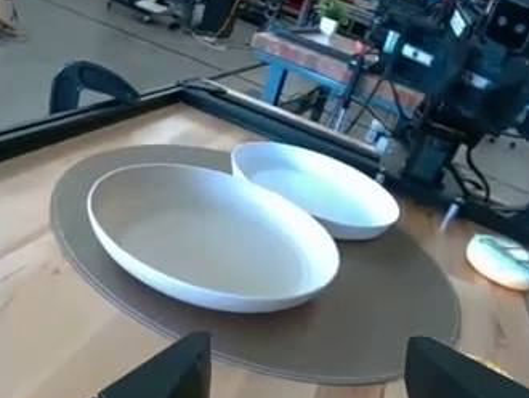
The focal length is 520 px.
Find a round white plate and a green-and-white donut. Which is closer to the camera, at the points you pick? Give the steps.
Round white plate: at (210, 239), depth ~ 43.3 cm
Green-and-white donut: at (502, 260), depth ~ 57.5 cm
Comparison: 43.3 < 57.5
Answer: round white plate
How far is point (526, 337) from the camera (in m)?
0.482
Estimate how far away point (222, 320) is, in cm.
36.1
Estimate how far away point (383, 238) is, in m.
0.571
